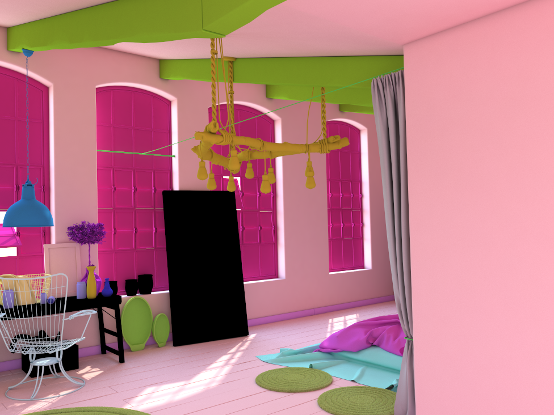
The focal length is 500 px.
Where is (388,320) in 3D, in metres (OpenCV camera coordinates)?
(1.31, 1.33, 5.93)

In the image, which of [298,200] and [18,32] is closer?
[18,32]

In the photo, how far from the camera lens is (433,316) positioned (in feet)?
11.4

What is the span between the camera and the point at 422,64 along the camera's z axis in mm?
3571

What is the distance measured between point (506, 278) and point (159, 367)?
422 cm

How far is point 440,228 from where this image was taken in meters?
3.46

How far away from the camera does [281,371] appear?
18.1 feet

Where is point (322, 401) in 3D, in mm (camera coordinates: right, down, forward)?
(408, 1756, 4554)

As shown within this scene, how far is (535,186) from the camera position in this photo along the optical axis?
2.97 metres

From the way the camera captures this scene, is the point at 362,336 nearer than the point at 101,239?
Yes

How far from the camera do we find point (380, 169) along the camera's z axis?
1057 cm

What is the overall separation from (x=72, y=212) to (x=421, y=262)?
4.71m

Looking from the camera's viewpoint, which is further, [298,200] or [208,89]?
[298,200]

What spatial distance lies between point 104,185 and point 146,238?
3.24 feet

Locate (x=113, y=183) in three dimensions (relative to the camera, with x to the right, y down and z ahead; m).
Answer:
(-2.31, -0.33, 7.09)

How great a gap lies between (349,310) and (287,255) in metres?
1.77

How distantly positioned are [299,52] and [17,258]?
4.31 meters

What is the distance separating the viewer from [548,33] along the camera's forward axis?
9.60 feet

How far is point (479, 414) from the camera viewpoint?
3.23 m

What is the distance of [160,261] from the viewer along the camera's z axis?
7504 millimetres

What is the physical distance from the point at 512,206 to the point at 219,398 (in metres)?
3.18

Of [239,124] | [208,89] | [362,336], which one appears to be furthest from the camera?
[239,124]

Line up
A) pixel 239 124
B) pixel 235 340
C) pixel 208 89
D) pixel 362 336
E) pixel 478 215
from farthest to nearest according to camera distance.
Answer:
pixel 239 124 → pixel 208 89 → pixel 235 340 → pixel 362 336 → pixel 478 215
